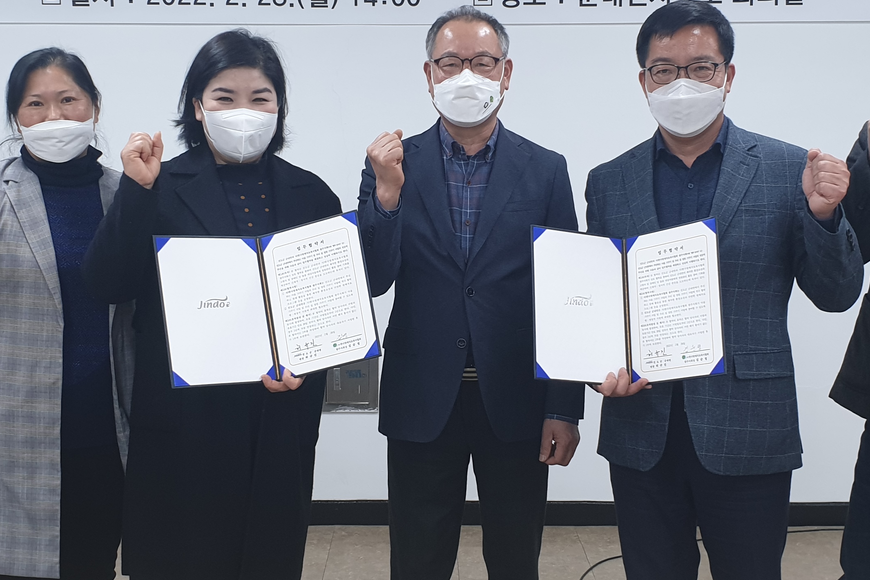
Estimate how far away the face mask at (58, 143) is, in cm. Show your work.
Edge pixels: (20, 134), (94, 134)
Real size ≈ 14.9 cm
Apparent size = 94 - 20 = 74 px
Focal length ≈ 1240 px
Depth = focal length * real size / apparent size = 1240 * 14.9 / 74 = 249.7 cm
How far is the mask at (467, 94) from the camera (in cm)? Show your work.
Edge pixels: (433, 97), (501, 97)
Real size ≈ 14.2 cm
Apparent size = 501 - 433 = 68 px
Depth = focal length * real size / apparent size = 1240 * 14.2 / 68 = 258.9 cm
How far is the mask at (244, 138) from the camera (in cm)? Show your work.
Edge pixels: (204, 128), (276, 128)
Real size ≈ 14.4 cm
Apparent size = 276 - 204 = 72 px
Depth = focal length * real size / apparent size = 1240 * 14.4 / 72 = 248.0 cm
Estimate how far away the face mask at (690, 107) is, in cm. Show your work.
Edge pixels: (648, 101), (724, 101)
Real size ≈ 15.2 cm
Apparent size = 724 - 648 = 76 px
Depth = focal length * real size / apparent size = 1240 * 15.2 / 76 = 248.0 cm
